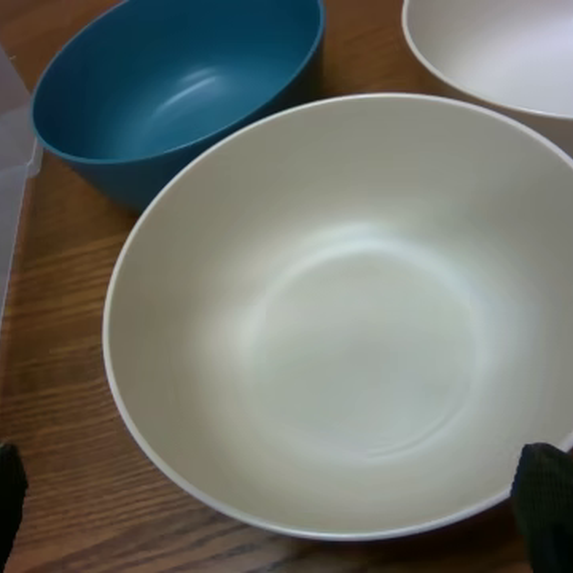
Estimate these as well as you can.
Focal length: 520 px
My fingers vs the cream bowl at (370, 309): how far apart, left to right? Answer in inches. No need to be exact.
2 to the right
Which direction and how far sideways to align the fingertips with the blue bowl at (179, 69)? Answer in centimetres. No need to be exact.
6 to the left
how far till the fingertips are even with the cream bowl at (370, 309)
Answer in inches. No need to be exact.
5
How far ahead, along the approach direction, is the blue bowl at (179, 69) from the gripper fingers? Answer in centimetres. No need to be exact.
31
